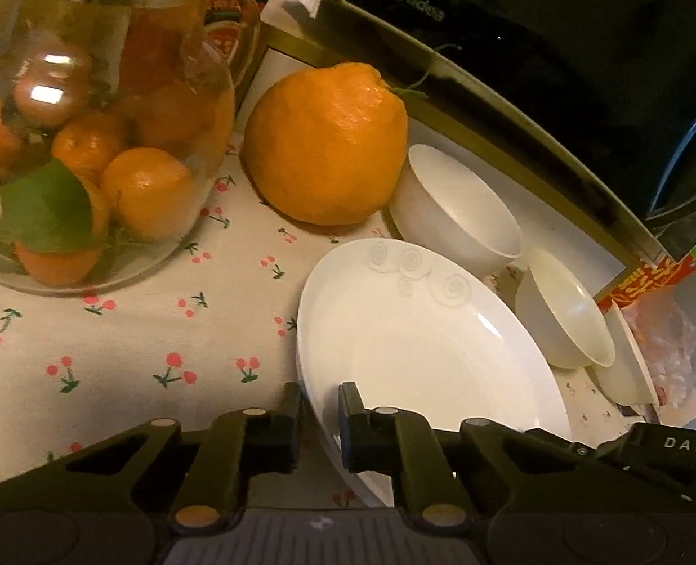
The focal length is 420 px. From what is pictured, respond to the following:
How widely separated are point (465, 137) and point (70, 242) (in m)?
0.285

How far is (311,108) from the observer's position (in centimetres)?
19.5

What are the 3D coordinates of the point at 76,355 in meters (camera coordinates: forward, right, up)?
(0.120, -0.093, -0.025)

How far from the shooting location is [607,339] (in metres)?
0.301

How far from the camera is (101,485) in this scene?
0.058 m

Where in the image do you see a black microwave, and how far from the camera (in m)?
(577,38), 0.206 m

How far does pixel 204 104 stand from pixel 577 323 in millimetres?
327

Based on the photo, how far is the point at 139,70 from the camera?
0.112m

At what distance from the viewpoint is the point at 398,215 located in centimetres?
26.8

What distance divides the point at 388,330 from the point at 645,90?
264mm

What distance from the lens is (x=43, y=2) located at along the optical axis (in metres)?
0.075

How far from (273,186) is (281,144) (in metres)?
0.024

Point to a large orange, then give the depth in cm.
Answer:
[324, 145], 19.7 cm

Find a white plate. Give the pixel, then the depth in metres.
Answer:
[414,336], 0.216 metres

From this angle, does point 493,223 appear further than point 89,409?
Yes

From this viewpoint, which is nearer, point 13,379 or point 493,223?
point 13,379

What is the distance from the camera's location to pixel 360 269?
8.31 inches

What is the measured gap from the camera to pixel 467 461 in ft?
0.285

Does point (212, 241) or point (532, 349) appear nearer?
point (212, 241)

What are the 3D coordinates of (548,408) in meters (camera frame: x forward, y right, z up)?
(0.211, 0.115, -0.070)
